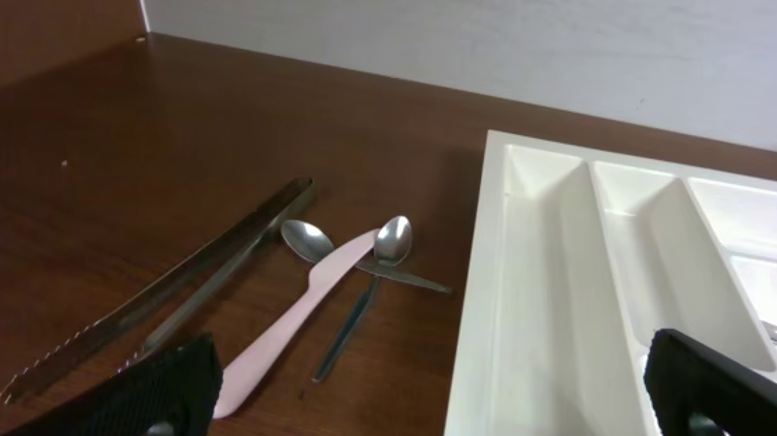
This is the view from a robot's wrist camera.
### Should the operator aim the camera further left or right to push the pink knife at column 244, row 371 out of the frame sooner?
right

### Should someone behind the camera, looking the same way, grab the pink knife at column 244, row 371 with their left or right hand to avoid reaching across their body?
left

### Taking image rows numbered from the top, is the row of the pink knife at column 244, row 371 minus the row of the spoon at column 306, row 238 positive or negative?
positive

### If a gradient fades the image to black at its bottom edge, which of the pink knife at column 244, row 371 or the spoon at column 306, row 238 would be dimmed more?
the pink knife

